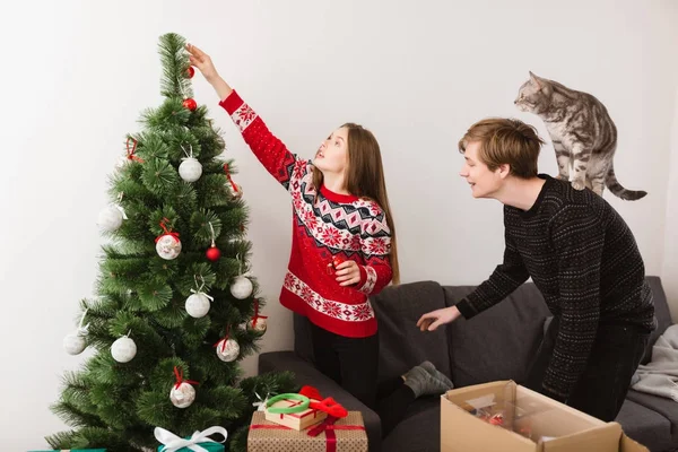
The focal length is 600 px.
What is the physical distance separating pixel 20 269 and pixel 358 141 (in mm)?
1303

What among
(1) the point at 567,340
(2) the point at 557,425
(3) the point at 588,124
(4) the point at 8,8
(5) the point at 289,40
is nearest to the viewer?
(2) the point at 557,425

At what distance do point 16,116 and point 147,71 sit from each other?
0.48 metres

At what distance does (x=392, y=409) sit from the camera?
230 centimetres

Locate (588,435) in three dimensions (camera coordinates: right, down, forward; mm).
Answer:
(471, 397, 1141)

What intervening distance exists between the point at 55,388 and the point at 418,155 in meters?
1.83

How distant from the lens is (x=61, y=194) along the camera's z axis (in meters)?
2.21

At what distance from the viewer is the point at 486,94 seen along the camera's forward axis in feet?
9.84

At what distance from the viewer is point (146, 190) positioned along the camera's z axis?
171 centimetres

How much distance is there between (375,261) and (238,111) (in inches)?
27.8

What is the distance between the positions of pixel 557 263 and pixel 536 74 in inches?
65.3

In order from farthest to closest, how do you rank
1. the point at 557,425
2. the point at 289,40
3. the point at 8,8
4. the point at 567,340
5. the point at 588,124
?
the point at 588,124, the point at 289,40, the point at 8,8, the point at 567,340, the point at 557,425

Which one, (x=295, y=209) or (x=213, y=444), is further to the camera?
(x=295, y=209)

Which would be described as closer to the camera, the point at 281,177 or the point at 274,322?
the point at 281,177

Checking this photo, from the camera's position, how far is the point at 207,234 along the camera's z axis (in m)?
1.73

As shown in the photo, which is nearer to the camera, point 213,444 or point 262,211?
point 213,444

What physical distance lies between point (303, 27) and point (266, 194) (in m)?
0.73

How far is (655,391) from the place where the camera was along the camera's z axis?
8.73ft

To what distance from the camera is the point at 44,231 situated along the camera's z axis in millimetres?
2205

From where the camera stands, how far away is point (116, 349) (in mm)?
1623

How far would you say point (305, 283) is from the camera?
7.22 feet

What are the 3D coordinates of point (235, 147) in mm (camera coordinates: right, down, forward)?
(-418, -318, 2439)

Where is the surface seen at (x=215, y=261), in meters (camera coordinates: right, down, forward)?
(-0.37, 0.11, 1.79)
